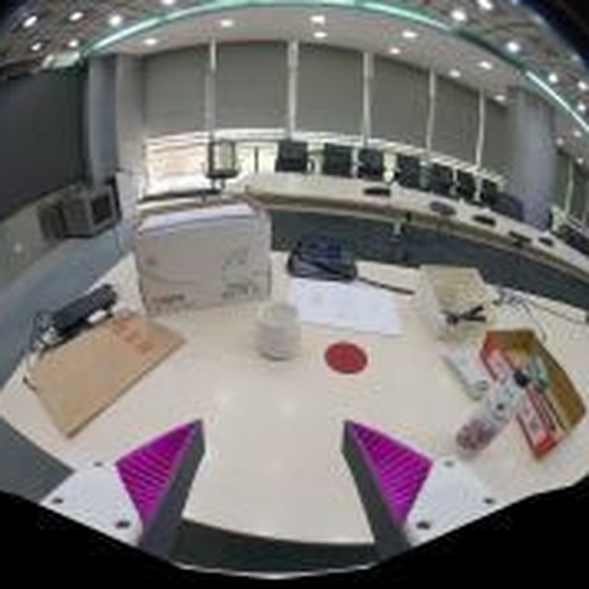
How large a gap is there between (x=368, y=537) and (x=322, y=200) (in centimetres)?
184.5

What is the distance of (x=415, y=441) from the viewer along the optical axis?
41.9cm

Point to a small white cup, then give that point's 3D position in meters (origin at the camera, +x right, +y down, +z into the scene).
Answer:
(276, 339), at (-0.034, 0.084, 0.542)

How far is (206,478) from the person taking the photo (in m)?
0.347

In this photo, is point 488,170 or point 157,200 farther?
point 488,170

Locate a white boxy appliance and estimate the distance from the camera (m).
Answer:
(203, 256), 0.619 m

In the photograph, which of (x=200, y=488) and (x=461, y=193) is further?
(x=461, y=193)

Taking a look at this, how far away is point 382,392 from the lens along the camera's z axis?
514 mm

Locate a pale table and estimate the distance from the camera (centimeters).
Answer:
(269, 445), 40.9 centimeters

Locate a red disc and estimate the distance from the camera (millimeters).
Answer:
(349, 359), 587 millimeters

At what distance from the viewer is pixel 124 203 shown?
3502mm

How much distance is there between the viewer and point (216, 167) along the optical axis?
459.4cm

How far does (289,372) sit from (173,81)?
5.436m

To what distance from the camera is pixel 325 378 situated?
1.761 ft

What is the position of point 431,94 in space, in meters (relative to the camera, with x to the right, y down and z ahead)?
(2.746, -3.975, 4.070)

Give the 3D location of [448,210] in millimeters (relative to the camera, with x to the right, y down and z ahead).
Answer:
(1132, -634, 1840)

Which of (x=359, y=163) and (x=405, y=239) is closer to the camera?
(x=405, y=239)

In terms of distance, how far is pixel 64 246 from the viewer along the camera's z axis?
3.074 metres

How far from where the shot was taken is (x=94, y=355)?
520mm

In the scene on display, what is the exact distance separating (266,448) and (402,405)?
26.2 cm

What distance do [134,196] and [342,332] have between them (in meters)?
4.273

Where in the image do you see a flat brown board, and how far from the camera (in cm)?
(100, 368), 49.1 cm
